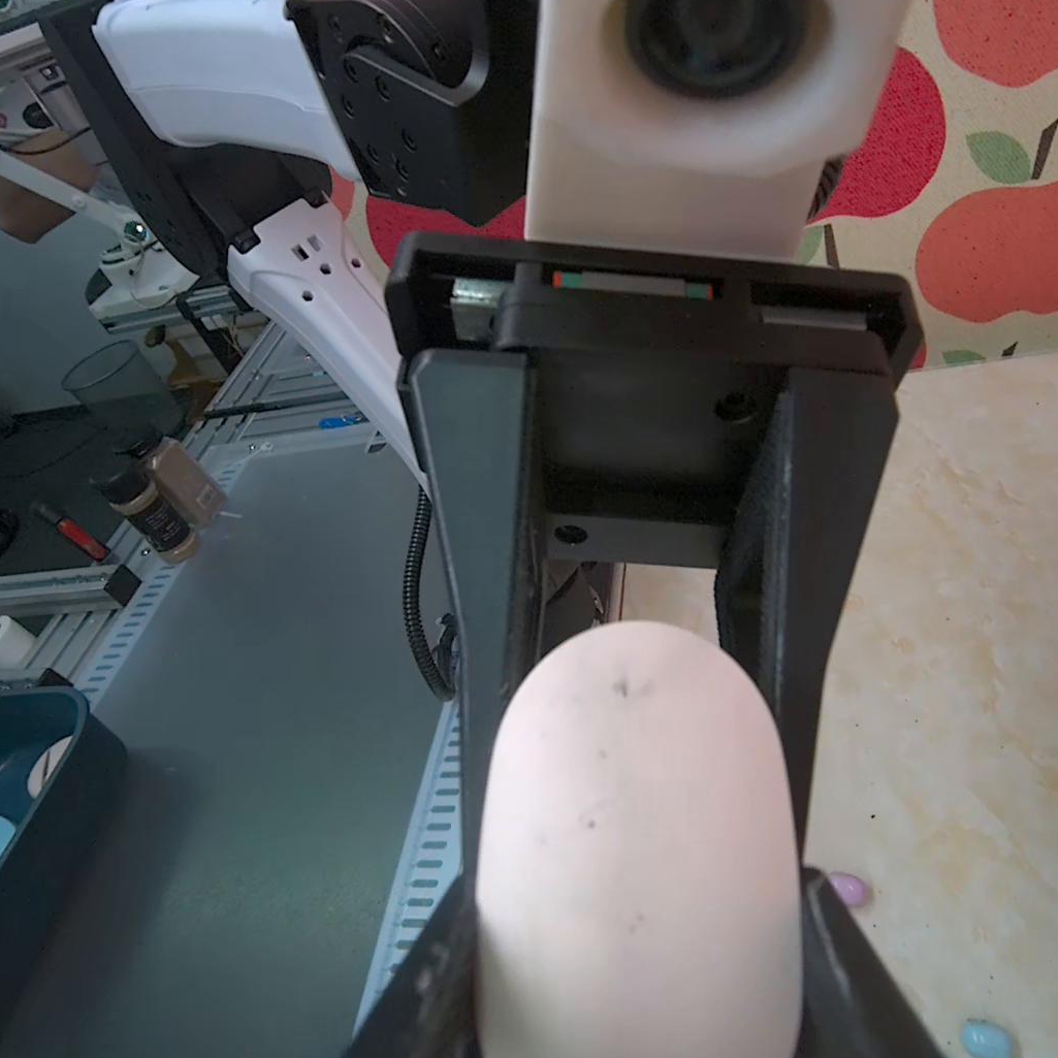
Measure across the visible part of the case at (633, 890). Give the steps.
Actual span ≈ 3.8 cm
Edges: (476, 895), (800, 886)
Span in the image = √((800 - 476)² + (895 - 886)²) = 324 px
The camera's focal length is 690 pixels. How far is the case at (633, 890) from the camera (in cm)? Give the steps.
Distance = focal length × actual span / span in the image = 690 × 3.8 / 324 = 8.1 cm
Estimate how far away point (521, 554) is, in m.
0.104
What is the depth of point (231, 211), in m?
0.344
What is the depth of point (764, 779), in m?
0.086
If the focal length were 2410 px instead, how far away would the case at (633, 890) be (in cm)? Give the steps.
Distance = focal length × actual span / span in the image = 2410 × 3.8 / 324 = 28.3 cm
